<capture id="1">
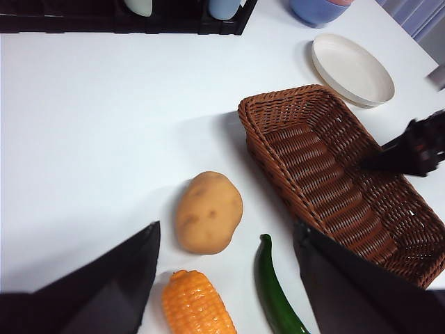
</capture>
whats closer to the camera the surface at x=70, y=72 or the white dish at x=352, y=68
surface at x=70, y=72

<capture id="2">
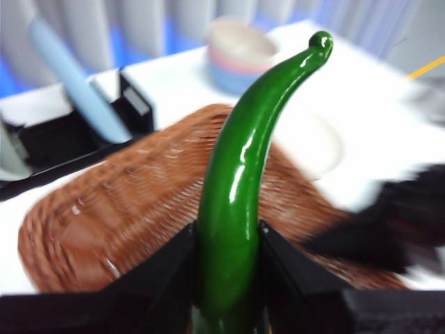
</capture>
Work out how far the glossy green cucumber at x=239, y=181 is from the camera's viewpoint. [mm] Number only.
108

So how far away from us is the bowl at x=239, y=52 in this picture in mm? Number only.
651

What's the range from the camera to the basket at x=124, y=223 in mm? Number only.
371

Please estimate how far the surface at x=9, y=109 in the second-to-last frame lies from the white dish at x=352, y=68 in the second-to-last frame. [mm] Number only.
645

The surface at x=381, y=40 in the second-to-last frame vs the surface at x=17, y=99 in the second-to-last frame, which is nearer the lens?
surface at x=17, y=99 in the second-to-last frame

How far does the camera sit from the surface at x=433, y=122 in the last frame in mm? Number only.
738

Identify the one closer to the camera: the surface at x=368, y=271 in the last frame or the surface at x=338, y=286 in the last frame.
surface at x=338, y=286 in the last frame

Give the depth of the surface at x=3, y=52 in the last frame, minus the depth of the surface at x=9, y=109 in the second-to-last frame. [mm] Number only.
214

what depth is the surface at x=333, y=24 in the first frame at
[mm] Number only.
797

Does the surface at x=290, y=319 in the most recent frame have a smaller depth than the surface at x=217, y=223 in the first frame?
yep

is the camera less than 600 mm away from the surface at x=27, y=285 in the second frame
yep

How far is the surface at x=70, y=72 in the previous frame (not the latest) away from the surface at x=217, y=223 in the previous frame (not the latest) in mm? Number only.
283

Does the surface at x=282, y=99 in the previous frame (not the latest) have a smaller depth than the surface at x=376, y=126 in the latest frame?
yep

